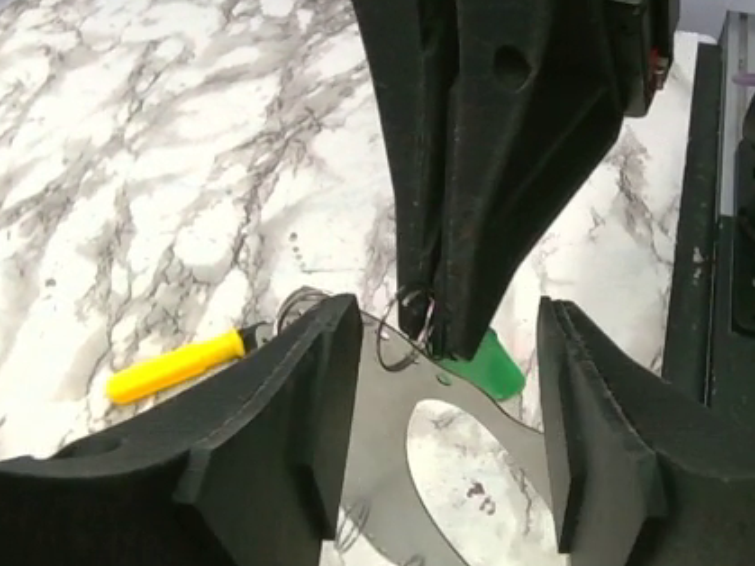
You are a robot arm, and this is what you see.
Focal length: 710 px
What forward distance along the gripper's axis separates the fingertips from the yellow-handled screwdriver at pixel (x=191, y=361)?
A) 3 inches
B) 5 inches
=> B
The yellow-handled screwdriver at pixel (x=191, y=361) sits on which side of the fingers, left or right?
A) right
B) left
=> B
